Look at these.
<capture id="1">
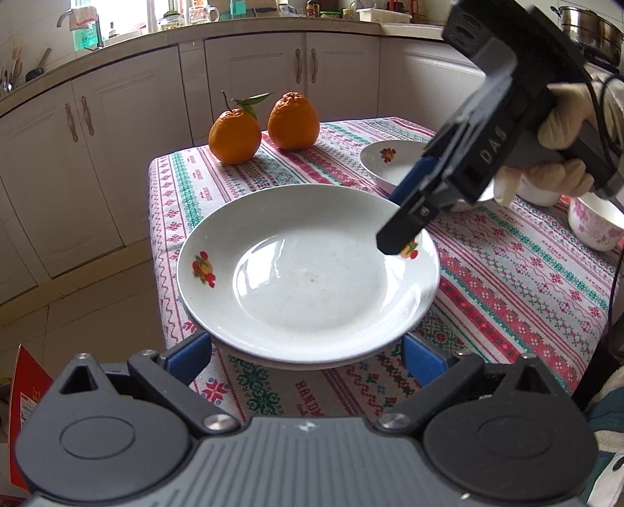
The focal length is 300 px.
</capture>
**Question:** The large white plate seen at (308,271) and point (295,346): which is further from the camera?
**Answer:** large white plate seen at (308,271)

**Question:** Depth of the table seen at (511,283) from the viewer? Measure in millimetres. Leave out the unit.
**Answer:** 219

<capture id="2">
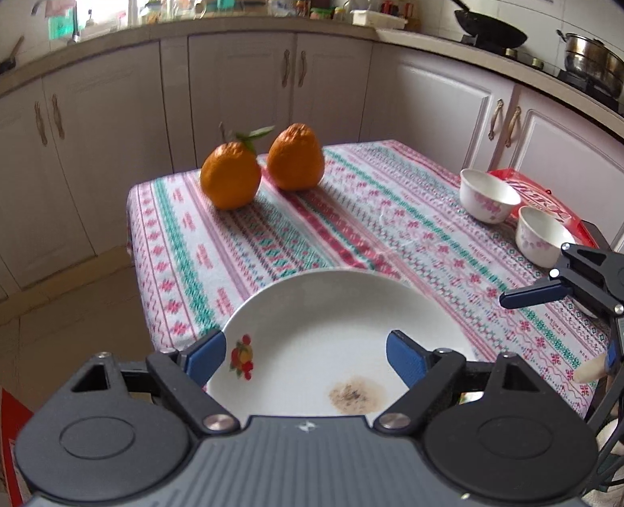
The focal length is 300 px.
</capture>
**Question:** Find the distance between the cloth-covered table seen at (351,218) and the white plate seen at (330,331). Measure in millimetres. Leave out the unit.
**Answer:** 185

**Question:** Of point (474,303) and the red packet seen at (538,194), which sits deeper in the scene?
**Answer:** red packet seen at (538,194)

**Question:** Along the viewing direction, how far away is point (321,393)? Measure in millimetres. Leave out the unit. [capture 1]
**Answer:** 157

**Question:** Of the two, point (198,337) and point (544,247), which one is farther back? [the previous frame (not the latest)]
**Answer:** point (544,247)

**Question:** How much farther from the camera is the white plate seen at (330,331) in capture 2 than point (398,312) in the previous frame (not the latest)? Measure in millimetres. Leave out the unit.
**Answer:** 57

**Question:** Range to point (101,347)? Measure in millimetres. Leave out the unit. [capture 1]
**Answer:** 783

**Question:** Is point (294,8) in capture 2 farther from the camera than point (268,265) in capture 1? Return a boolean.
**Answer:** True

